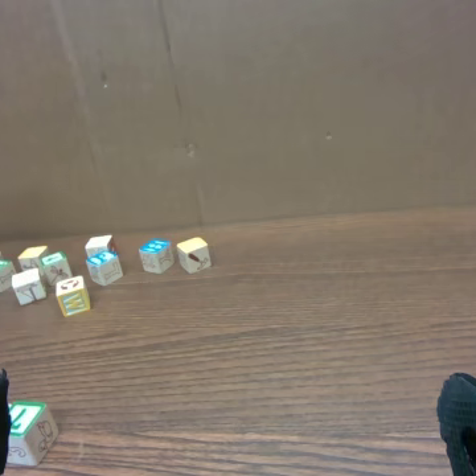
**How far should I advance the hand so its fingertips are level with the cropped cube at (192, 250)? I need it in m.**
0.391

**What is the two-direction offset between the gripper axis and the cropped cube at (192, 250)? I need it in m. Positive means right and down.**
(-0.053, 0.159)

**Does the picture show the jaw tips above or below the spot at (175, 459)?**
above

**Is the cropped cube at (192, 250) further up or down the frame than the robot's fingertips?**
up

